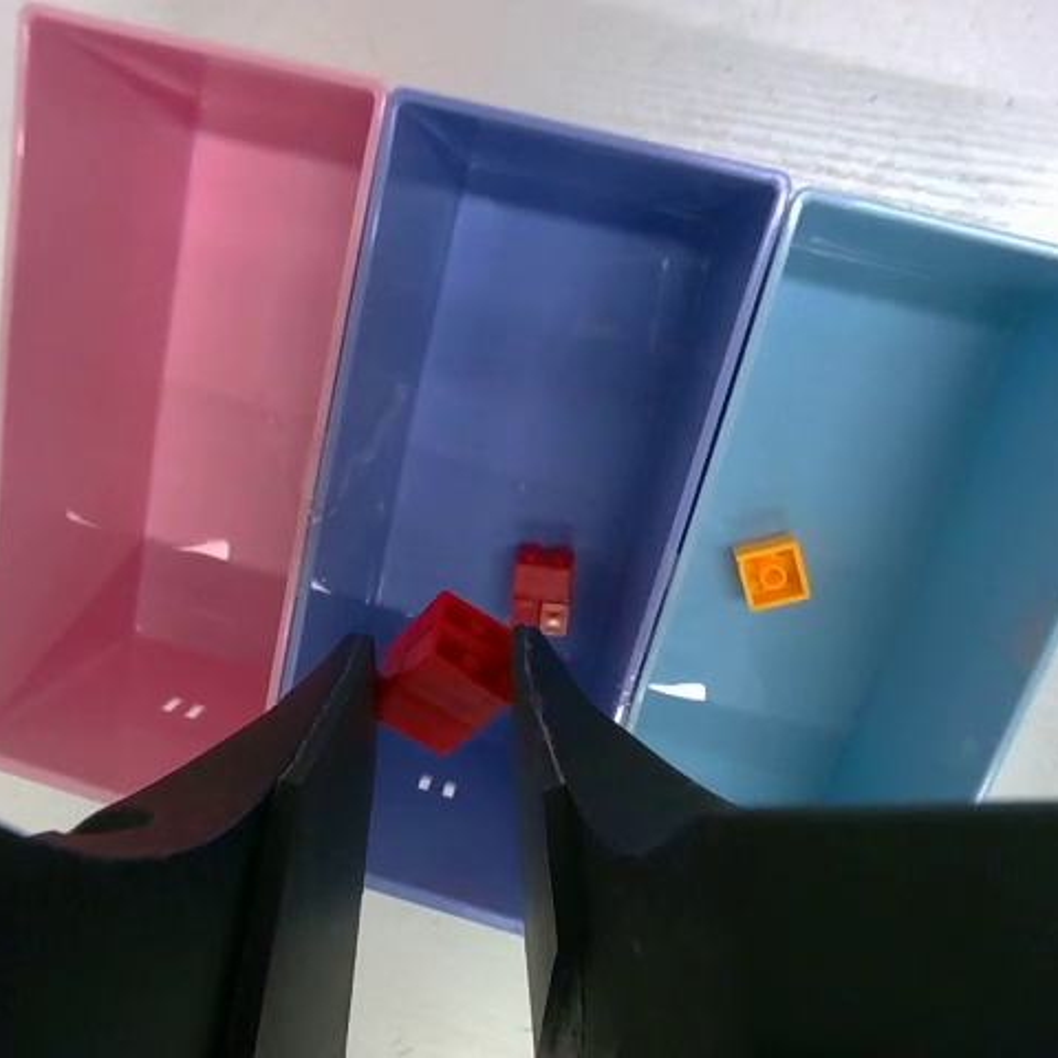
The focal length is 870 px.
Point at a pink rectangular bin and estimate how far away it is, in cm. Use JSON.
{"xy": [190, 192], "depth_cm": 23.5}
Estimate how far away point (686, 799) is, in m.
0.08
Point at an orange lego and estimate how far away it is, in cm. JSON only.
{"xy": [768, 563], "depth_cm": 22.7}
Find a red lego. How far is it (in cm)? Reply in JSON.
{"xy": [543, 585], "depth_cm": 23.2}
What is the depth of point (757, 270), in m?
0.15
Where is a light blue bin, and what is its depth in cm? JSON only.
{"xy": [948, 402], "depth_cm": 21.9}
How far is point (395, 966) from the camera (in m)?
0.30
